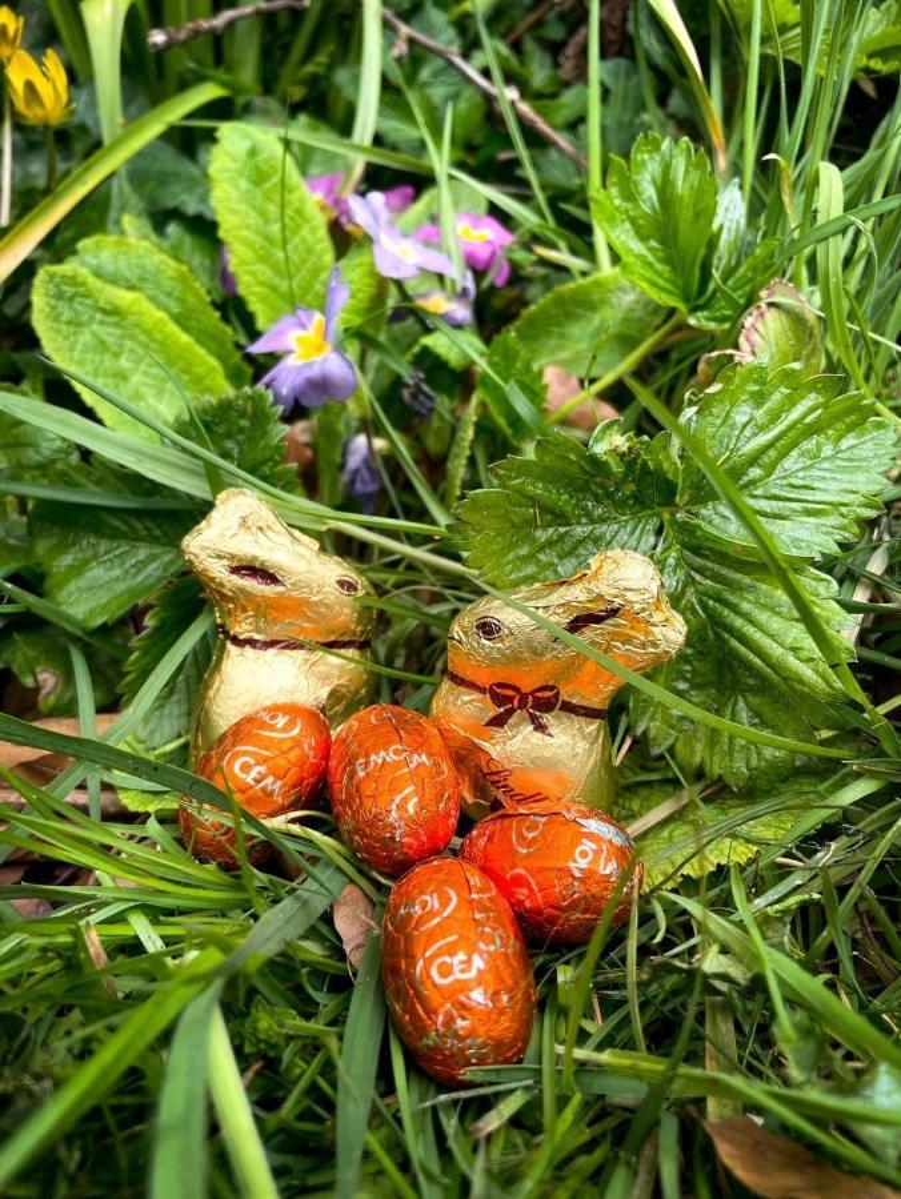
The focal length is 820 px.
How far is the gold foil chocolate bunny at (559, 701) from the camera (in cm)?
13.8
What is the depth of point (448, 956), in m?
0.12
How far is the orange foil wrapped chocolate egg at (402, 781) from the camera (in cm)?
13.2
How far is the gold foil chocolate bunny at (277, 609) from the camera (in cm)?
15.1
